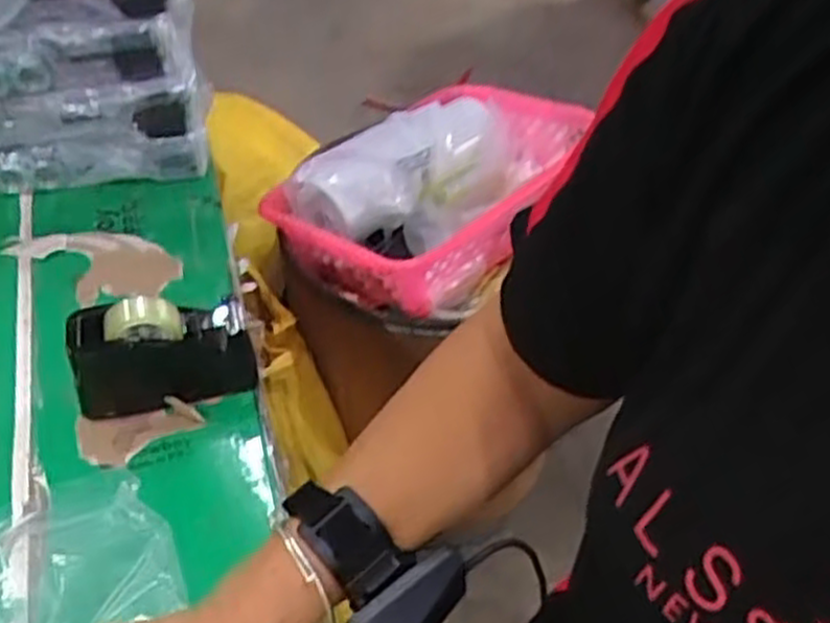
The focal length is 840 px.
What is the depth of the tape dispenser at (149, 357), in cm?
55.9
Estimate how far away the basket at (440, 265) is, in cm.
96.7
